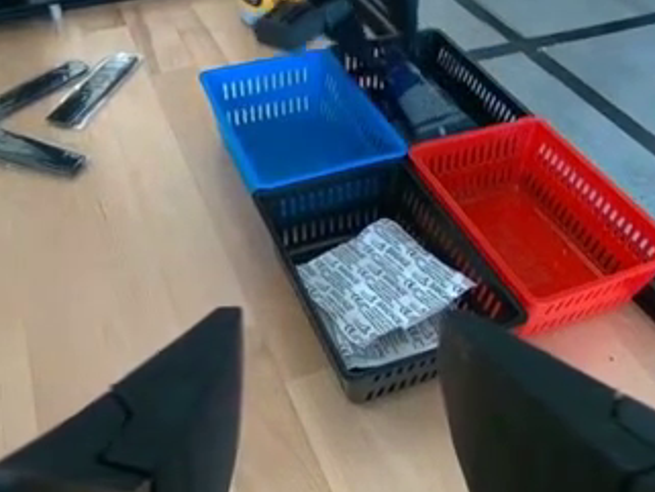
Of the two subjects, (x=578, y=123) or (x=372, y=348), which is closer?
(x=372, y=348)

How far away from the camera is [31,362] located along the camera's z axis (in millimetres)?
393

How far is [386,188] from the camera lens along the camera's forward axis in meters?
0.471

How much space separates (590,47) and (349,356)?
2.281m

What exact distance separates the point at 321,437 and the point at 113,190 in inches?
10.19

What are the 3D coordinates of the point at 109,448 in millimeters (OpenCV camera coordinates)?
(-20, 19, 61)

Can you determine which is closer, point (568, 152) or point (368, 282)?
point (368, 282)

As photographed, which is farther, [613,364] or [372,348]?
[613,364]

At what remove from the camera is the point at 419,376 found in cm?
38.8

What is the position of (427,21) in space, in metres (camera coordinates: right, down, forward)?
(0.363, -0.825, 2.433)

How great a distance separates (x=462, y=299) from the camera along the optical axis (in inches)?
16.04

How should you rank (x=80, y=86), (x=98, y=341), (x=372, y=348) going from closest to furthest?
(x=372, y=348) → (x=98, y=341) → (x=80, y=86)

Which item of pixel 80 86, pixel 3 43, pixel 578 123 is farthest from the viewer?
pixel 578 123

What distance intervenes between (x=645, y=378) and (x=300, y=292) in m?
0.213

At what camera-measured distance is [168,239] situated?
18.55 inches

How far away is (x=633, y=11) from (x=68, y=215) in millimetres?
2613

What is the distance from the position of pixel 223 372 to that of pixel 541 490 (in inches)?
1.55

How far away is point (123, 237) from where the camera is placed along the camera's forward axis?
470mm

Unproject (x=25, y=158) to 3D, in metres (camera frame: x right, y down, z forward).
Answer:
(-0.247, -0.072, 0.523)

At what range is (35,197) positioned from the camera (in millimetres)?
497

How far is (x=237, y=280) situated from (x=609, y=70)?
7.019ft

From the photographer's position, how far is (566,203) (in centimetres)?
48.4

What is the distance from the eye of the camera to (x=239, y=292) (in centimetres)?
44.1
